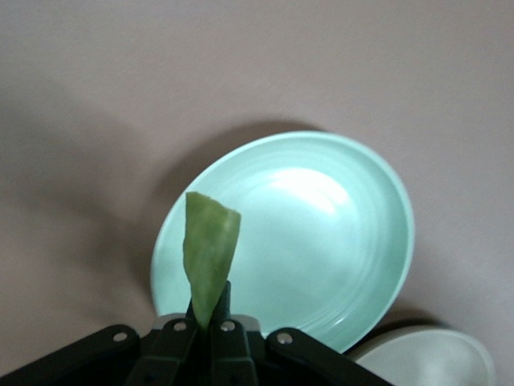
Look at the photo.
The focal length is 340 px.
Operator: distance camera the lettuce
Measure in centimetres. Roughly is fine. Format: JSON
Robot: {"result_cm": 13}
Operator: How far away from the viewer does the mint plate sit? Measure in centimetres. Roughly is fine. Format: JSON
Robot: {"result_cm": 26}
